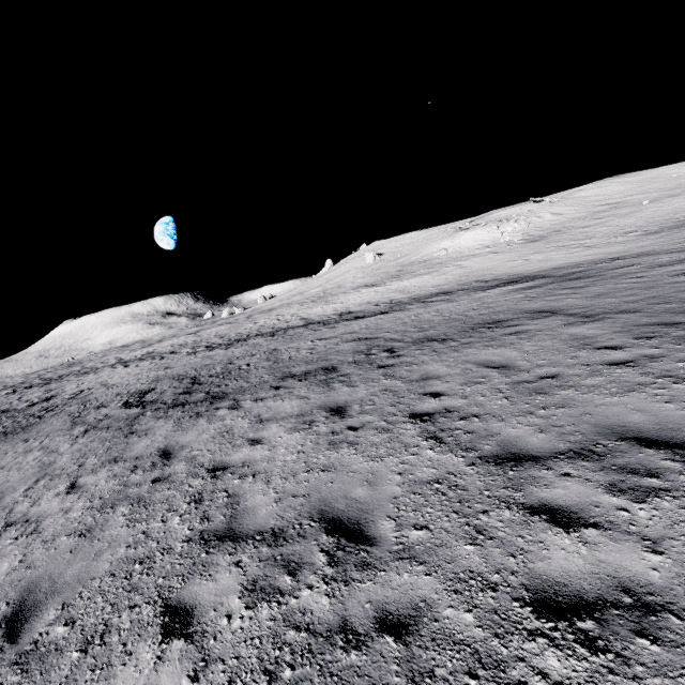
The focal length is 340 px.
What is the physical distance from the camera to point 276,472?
237 inches

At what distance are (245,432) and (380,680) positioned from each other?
6294 mm

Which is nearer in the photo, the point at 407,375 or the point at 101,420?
the point at 407,375

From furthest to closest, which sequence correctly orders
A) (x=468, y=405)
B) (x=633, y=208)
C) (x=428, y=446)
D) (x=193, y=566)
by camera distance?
(x=633, y=208) > (x=468, y=405) > (x=428, y=446) > (x=193, y=566)

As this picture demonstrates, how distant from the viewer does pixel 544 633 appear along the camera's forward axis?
2.59 m

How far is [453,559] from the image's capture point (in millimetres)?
3412

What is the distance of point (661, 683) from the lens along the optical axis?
215cm

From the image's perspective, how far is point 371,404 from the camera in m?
8.03

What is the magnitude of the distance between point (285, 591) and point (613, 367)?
7011 mm

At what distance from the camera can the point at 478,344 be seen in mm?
10641

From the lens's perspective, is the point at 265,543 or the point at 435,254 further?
the point at 435,254

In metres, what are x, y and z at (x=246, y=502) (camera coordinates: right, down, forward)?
(-1.49, 2.49, 5.34)

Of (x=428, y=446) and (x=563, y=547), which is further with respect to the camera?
(x=428, y=446)

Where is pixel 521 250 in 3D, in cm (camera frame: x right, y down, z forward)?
(1904, -972, 3638)

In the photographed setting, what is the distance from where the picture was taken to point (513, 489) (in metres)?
4.14

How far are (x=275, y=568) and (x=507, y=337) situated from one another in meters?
9.25

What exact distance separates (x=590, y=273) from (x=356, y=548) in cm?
2044

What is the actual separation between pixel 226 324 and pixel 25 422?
3826 centimetres

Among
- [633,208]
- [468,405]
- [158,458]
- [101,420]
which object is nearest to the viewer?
[468,405]

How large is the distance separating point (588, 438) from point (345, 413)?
459 cm

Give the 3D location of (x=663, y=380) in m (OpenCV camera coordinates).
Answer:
(5.38, 0.64, 5.75)

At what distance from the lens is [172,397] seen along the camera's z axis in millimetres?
14328

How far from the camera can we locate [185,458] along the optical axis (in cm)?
766
